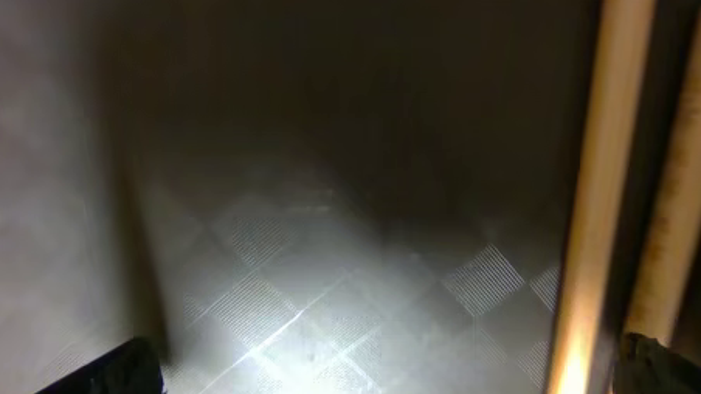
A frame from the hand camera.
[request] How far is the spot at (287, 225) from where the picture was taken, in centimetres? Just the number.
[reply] 10
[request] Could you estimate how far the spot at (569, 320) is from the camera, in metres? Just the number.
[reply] 0.10
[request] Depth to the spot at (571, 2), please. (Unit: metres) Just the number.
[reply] 0.08
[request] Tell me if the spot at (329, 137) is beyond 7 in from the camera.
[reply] nope
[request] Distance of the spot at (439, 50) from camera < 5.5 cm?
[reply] nope
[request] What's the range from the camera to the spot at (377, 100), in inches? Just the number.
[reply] 3
